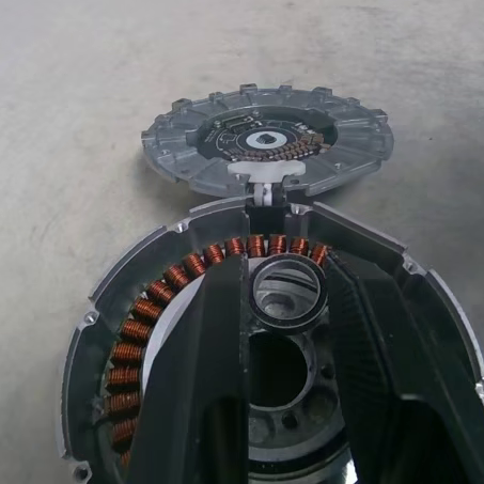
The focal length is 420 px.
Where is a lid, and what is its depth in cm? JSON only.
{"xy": [309, 141], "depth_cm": 15.5}
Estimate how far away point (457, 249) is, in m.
0.138
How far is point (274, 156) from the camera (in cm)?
14.6
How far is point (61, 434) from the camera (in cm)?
8.9
